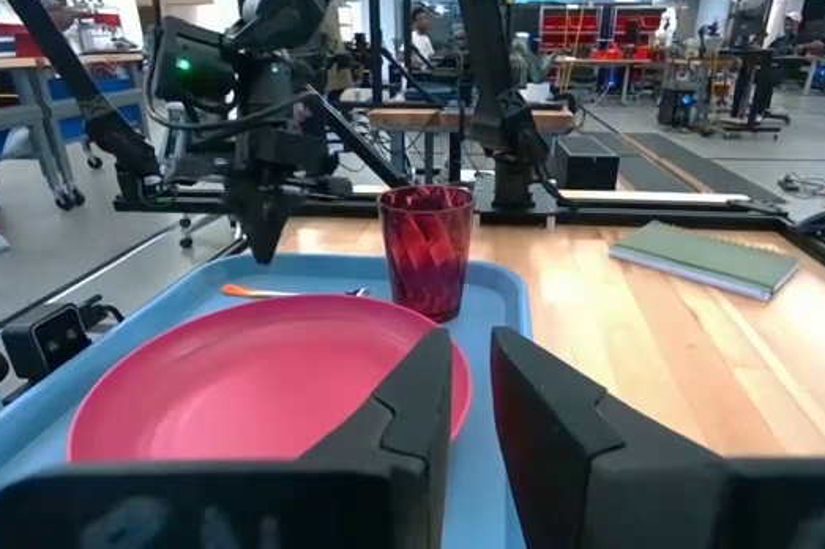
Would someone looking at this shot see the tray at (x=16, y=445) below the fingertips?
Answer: Yes.
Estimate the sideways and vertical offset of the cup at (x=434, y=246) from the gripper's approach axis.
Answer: To center the cup at (x=434, y=246) on the tool axis, the gripper moves 0.7 centimeters to the left and 8.7 centimeters down.
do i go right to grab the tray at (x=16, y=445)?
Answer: no
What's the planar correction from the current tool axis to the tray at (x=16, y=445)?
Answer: It's 27.8 centimeters to the left and 16.8 centimeters down.
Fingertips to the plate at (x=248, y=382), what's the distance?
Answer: 32.4 centimeters from the fingertips.
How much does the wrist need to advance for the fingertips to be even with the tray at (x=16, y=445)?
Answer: About 17.0 centimeters along the axis.
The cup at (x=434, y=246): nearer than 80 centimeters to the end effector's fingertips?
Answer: yes
